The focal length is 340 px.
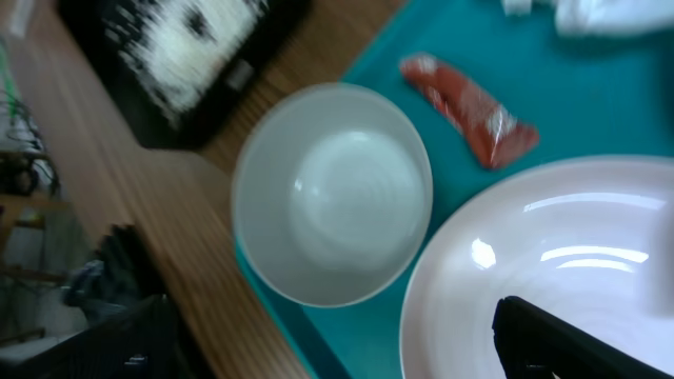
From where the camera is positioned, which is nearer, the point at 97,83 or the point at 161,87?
the point at 161,87

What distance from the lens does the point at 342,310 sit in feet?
0.731

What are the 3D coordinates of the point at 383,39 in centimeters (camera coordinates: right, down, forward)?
(3.3, -9.8, 22.6)

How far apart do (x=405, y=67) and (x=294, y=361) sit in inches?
8.23

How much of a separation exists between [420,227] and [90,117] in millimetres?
390

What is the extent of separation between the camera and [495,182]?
0.636 feet

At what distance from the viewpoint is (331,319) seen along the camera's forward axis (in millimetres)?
225

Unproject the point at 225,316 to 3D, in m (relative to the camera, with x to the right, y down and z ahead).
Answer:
(-0.085, 0.100, 0.266)

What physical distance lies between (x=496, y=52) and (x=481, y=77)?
0.056 feet

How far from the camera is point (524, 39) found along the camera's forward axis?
198 mm

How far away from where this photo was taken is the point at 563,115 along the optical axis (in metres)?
0.184

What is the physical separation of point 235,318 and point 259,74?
194 mm

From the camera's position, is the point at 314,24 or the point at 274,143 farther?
the point at 314,24

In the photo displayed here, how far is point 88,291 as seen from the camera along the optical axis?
0.304 metres

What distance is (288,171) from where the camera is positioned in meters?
0.236

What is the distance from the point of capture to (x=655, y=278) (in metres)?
0.157

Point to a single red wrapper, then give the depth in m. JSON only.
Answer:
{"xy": [469, 111], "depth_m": 0.193}

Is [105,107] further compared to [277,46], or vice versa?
[105,107]
